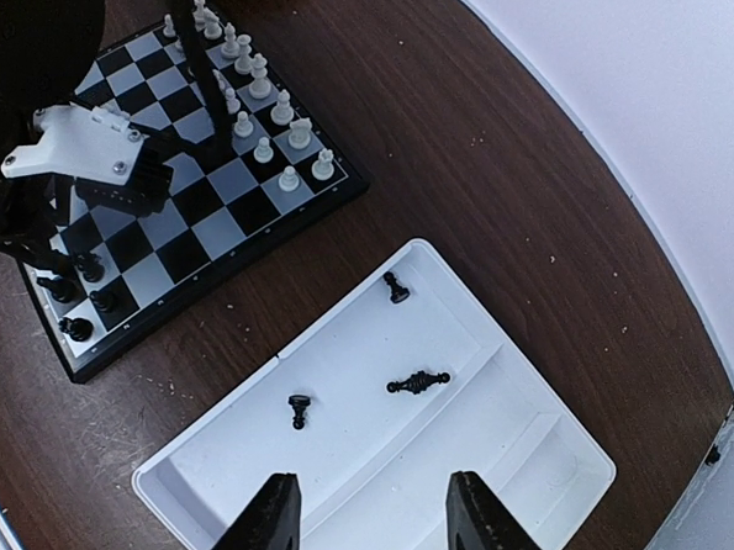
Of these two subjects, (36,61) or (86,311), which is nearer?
(36,61)

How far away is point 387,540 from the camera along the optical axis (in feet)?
0.904

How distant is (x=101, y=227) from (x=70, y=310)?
6.8 centimetres

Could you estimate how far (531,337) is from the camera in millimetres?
349

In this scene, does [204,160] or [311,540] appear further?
[204,160]

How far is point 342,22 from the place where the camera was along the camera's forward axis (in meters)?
0.403

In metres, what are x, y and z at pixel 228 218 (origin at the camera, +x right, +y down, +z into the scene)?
(-0.105, -0.042, 0.304)

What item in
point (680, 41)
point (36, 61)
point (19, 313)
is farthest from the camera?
point (680, 41)

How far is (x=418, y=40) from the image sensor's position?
419 millimetres

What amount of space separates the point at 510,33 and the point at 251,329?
0.476 metres

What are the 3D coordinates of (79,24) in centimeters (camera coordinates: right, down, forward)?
(-10.3, -9.0, 10.7)

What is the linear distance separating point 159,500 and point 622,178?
1.876 feet

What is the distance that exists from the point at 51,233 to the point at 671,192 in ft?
1.958

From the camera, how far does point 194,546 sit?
0.707 feet

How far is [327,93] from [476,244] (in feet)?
0.653

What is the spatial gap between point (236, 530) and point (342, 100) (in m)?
0.373

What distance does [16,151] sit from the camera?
156mm

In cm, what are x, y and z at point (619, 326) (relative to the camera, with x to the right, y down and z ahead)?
(26.0, 5.3, 37.5)

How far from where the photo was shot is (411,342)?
321 mm

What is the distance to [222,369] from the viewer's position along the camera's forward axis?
29.0 cm

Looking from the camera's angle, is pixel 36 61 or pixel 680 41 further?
pixel 680 41

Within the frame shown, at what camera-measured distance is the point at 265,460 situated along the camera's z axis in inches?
10.85

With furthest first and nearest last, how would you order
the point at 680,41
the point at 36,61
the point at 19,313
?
the point at 680,41 → the point at 19,313 → the point at 36,61
